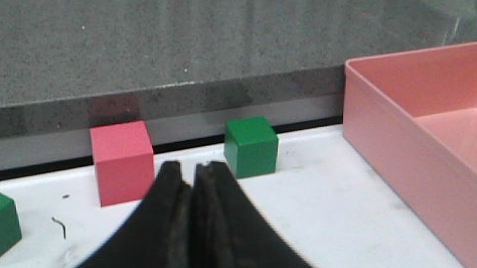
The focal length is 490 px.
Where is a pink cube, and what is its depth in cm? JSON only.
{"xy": [122, 146], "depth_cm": 51.3}
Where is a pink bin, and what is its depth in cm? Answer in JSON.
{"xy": [433, 116], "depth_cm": 67.7}
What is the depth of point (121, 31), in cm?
69.1
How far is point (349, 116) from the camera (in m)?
0.61
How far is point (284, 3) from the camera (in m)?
0.81
